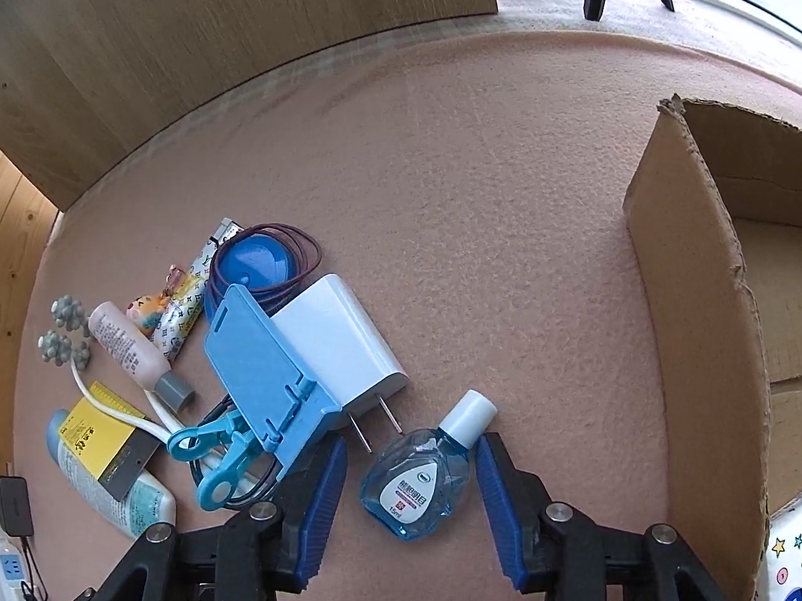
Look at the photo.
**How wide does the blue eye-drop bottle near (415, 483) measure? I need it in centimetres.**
Somewhere near 2.5 centimetres.

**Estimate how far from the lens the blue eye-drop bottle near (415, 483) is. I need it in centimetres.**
About 10.9 centimetres from the camera.

